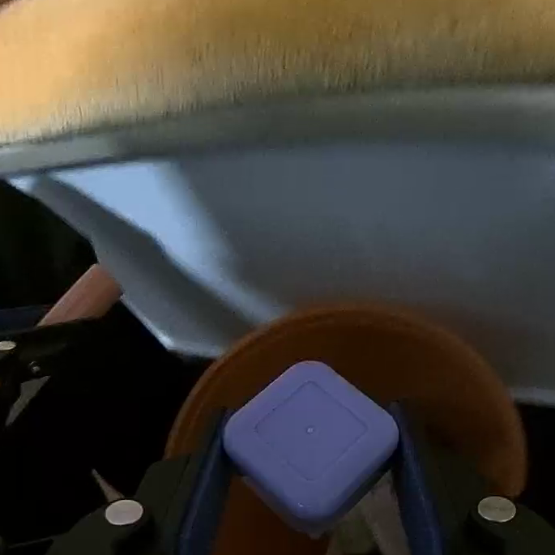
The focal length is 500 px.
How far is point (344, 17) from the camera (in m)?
0.154
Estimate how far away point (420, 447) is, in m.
0.096
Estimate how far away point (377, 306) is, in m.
0.344
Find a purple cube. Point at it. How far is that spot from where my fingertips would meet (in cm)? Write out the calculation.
Where the fingertips would meet: pixel (317, 434), depth ≈ 12.9 cm
Purple cube: pixel (309, 442), depth ≈ 10.1 cm
Ahead = object depth − fingertip depth = 10.1 − 12.9 = -2.8 cm
Right of the fingertips ≈ -0.2 cm
Down from the fingertips ≈ -0.6 cm
Distance = √(ahead² + right² + down²) = √((-2.8)² + (-0.2)² + (-0.6)²) = 2.9 cm
